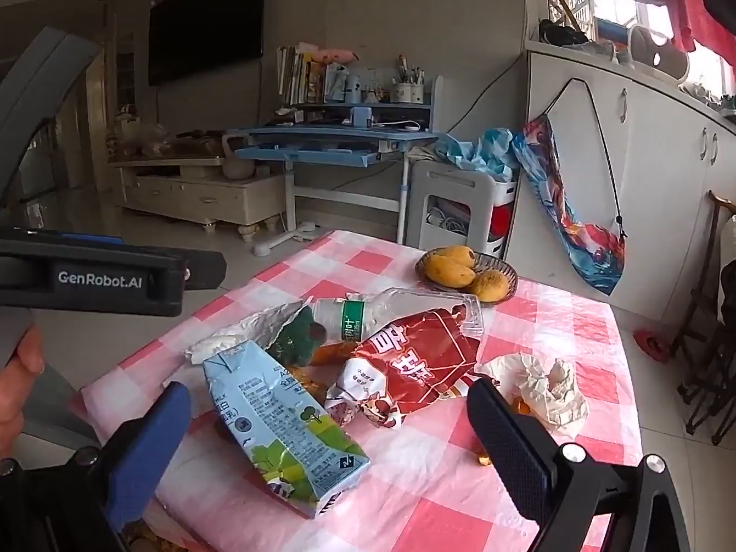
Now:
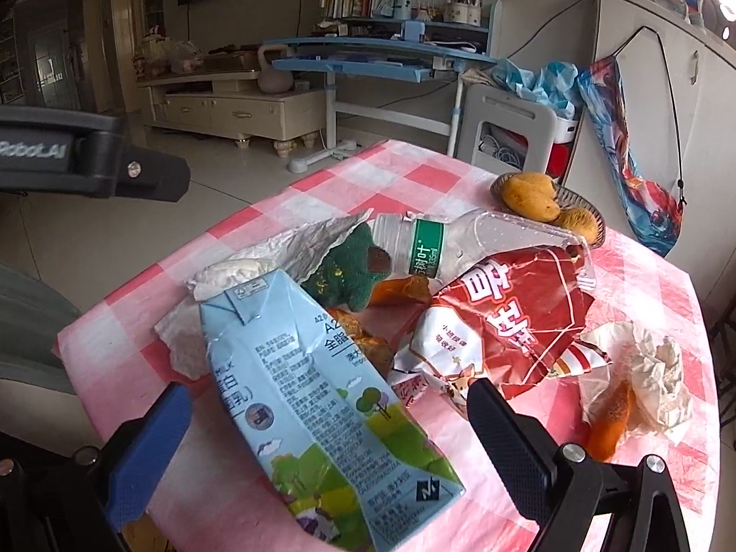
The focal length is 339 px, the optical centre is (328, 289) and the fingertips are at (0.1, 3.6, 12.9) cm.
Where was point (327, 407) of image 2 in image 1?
[283, 419]
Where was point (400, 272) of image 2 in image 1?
[335, 339]
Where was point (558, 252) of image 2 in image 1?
[443, 312]
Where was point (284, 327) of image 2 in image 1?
[255, 374]
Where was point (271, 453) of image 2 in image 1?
[251, 445]
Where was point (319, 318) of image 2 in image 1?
[276, 369]
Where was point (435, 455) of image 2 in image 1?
[350, 442]
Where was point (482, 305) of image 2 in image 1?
[387, 355]
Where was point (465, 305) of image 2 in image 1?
[375, 355]
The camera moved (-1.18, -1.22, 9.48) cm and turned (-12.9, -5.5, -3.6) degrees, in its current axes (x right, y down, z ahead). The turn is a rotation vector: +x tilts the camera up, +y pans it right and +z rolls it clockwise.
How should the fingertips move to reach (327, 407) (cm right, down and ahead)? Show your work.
Match in image 1: (283, 419)
Lens distortion: too large to triangulate
Depth by eye ≈ 12.6 cm
Right of the camera ≈ 0.0 cm
Down from the camera ≈ 4.6 cm
From the fingertips = (right, down, depth) − fingertips = (0.0, 4.6, 12.6) − (0.1, 3.6, 12.9) = (-0.1, 1.0, -0.3) cm
Would closing now pinch that exact spot? yes
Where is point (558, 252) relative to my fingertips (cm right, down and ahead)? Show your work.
Match in image 1: (443, 312)
Lens distortion: too large to triangulate
Depth by eye ≈ 16.0 cm
Right of the camera ≈ 13.2 cm
Down from the camera ≈ -2.1 cm
From the fingertips = (right, down, depth) − fingertips = (13.2, -2.1, 16.0) − (0.1, 3.6, 12.9) = (13.1, -5.7, 3.1) cm
Would closing now pinch that exact spot? no
